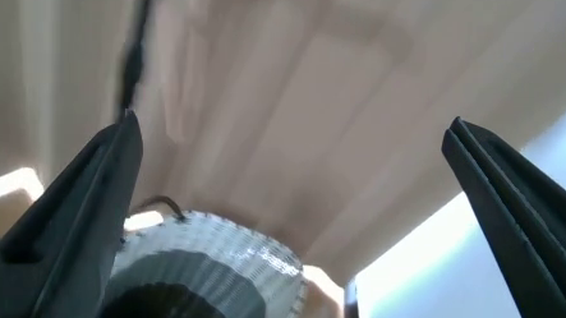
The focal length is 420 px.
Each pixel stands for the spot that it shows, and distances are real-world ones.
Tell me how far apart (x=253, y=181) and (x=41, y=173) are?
574 mm

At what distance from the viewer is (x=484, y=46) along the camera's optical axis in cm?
75.7

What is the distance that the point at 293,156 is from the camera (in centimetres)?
100.3

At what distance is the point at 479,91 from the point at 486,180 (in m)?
0.747

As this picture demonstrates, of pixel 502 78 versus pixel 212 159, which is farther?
pixel 212 159

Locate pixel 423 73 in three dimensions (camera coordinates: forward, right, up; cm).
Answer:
(80.5, 27.0, 16.4)

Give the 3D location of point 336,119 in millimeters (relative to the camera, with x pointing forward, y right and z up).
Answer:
(908, 117, 85)

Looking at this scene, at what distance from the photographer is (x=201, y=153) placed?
3.315 feet

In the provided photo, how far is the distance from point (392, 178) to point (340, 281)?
471 mm

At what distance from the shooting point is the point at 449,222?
1048 millimetres

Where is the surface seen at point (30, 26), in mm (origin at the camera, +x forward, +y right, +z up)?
(776, -487, 256)

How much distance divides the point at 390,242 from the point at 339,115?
0.452 meters

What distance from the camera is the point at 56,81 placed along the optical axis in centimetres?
86.4

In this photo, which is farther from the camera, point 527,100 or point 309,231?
point 309,231

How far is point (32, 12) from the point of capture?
29.57 inches

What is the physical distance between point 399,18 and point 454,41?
0.371 feet

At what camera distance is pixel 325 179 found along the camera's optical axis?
105.2cm

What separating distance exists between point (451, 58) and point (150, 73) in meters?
0.585

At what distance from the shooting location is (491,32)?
2.413 ft

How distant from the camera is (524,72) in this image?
2.584 ft
